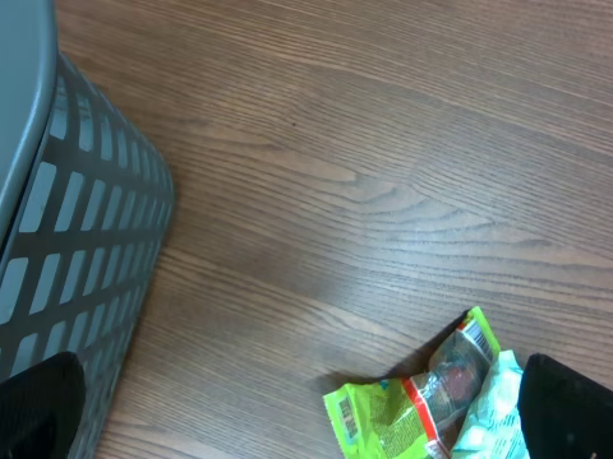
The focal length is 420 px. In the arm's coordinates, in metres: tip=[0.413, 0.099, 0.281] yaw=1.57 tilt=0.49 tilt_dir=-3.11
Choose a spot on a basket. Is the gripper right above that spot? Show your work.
Basket: at (14, 190)
Where the gripper would land: (301, 279)
Offset right in the image ≈ -0.073 m
Offset up in the image ≈ 0.044 m
Image right, in the arm's axes = (cos(yaw), sin(yaw)) = (cos(1.57), sin(1.57)) = (0.001, 1.000)
Image up, in the arm's axes = (-sin(yaw), cos(yaw)) = (-1.000, 0.001)
Move = offset right × image right + offset up × image up = -0.073 × (0.001, 1.000) + 0.044 × (-1.000, 0.001) = (-0.044, -0.073) m
Target = tip + move = (0.413, 0.099) + (-0.044, -0.073) = (0.369, 0.026) m
Length of the move = √((-0.044)² + (-0.073)²) = 0.085 m
Lined up (within 0.02 m)? 0.085 ≥ 0.02, so no
